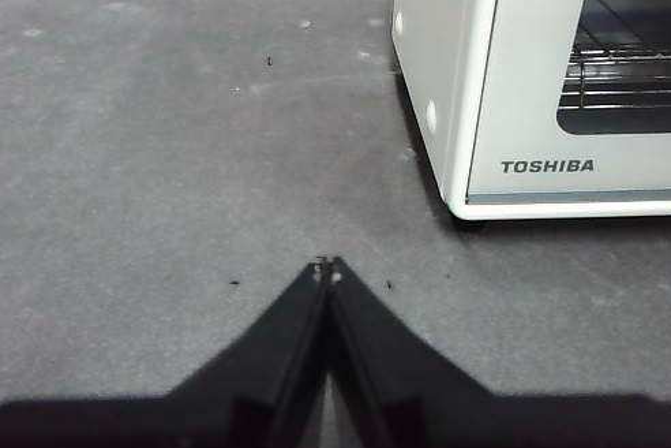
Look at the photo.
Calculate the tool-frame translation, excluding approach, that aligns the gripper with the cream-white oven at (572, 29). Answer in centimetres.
9.1 cm right; 3.2 cm up.
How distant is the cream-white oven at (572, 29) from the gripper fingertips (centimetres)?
16.3 cm.
